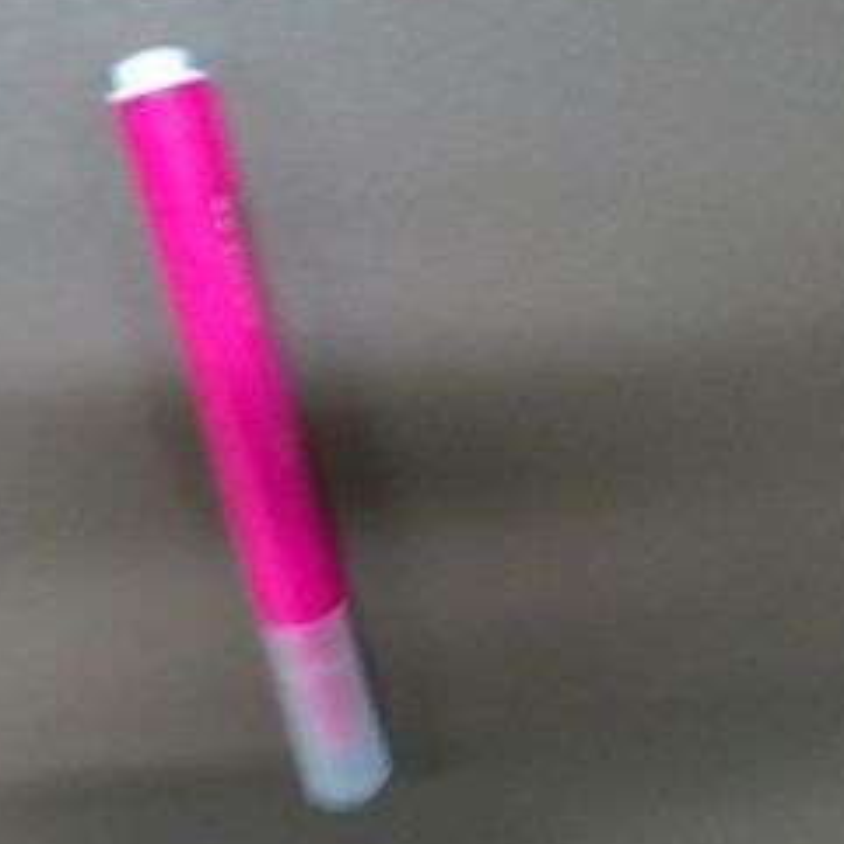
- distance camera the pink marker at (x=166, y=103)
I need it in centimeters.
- Approx. 21 centimeters.
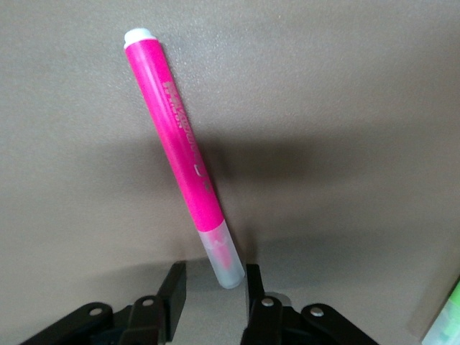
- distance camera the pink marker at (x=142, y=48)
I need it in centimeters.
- Approx. 12 centimeters.
